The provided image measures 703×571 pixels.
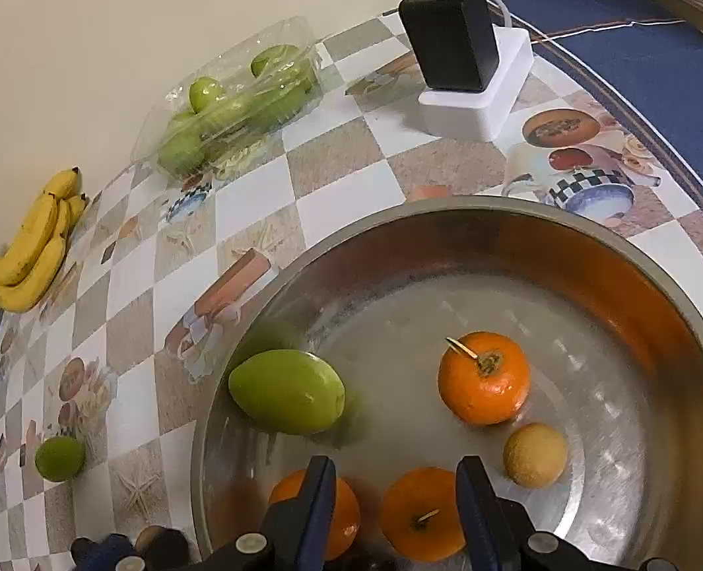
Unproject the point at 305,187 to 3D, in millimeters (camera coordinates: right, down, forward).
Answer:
(-32, -70, 280)

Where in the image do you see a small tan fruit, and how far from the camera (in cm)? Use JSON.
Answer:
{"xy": [535, 455], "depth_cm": 12.6}

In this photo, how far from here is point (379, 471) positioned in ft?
0.548

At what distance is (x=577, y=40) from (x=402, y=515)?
37.6 centimetres

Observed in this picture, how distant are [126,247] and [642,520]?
0.438 metres

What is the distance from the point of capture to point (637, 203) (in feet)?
0.585

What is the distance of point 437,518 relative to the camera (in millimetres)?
121

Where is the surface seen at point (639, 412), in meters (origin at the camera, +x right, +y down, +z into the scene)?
(0.119, 0.048, 0.130)

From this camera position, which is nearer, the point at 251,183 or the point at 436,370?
the point at 436,370

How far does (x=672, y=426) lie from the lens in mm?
117

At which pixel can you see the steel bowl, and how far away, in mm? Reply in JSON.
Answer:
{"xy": [685, 333], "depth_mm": 115}

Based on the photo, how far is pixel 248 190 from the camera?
30.6cm

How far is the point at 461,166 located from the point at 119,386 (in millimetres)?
289

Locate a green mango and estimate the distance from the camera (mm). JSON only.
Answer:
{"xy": [287, 391], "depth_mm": 167}

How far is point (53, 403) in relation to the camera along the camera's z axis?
0.312 m

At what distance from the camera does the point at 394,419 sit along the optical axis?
6.92 inches

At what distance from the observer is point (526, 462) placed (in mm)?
126

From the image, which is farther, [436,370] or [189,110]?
[189,110]

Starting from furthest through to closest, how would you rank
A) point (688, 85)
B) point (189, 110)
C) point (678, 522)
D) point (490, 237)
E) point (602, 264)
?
point (189, 110), point (688, 85), point (490, 237), point (602, 264), point (678, 522)

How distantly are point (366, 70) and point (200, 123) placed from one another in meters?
0.150

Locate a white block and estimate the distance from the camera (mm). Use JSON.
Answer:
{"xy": [507, 86], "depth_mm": 232}
